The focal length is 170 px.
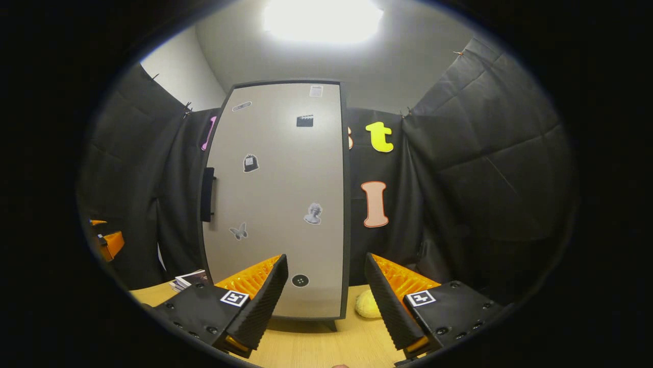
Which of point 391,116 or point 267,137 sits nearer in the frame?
point 267,137

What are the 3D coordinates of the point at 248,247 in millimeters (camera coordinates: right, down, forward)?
(-186, 159, 327)

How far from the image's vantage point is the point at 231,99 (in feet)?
1.27

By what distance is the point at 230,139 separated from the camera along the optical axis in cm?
36.4

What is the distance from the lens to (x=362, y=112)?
118.0 centimetres

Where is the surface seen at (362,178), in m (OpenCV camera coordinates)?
(0.242, -0.075, 1.104)

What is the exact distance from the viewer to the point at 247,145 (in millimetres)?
365

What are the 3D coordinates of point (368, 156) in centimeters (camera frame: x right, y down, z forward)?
(28.7, -25.2, 110.6)

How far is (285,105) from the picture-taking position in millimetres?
392

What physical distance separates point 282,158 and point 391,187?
90.4 cm

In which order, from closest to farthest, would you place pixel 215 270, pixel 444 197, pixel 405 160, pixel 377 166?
pixel 215 270 < pixel 444 197 < pixel 405 160 < pixel 377 166

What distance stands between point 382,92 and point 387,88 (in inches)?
5.06

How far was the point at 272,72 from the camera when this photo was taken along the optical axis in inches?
59.78

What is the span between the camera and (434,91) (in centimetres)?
54.6

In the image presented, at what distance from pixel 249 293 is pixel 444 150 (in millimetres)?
774

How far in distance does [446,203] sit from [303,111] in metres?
0.67

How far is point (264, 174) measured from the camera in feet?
1.17

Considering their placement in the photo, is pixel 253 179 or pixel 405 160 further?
pixel 405 160

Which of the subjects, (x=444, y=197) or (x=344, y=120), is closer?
(x=344, y=120)

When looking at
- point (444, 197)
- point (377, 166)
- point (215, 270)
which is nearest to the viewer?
point (215, 270)

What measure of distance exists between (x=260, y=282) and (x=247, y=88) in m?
0.59

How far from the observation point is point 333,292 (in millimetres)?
326

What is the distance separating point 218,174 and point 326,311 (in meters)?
0.49
